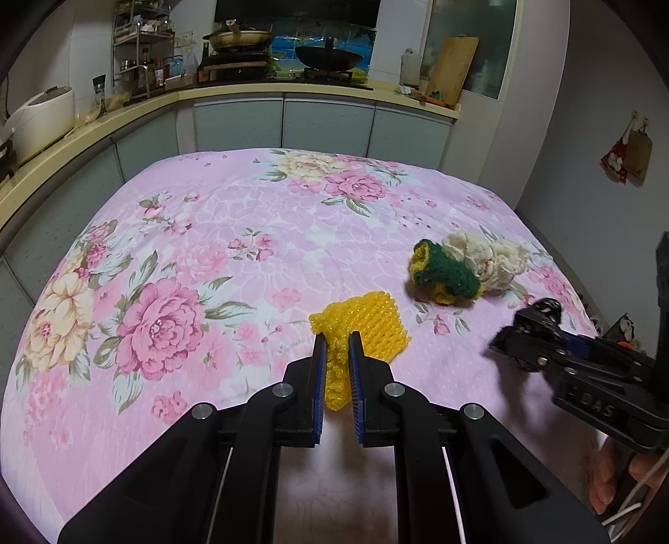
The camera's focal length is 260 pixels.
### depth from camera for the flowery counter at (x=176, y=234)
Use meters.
roughly 0.208m

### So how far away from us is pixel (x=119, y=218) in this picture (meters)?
roughly 0.213m

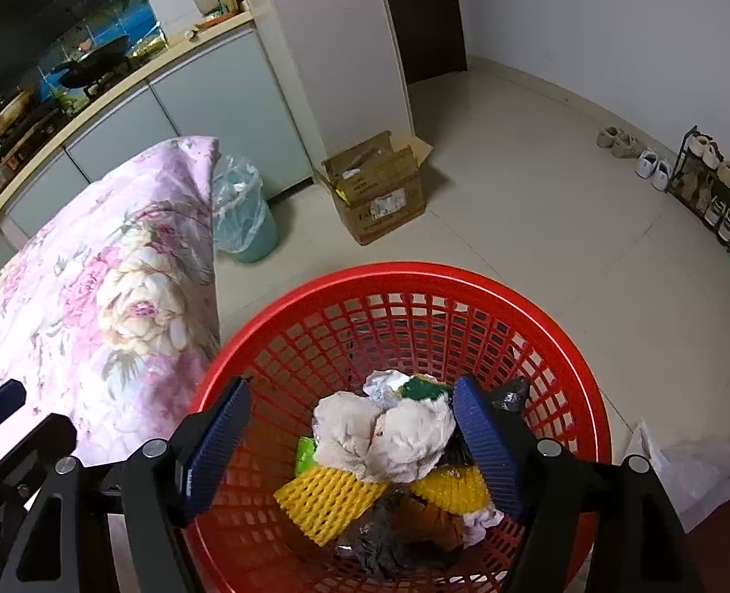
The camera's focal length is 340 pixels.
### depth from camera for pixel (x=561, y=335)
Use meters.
roughly 0.138m

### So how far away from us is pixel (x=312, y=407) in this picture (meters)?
roughly 0.227m

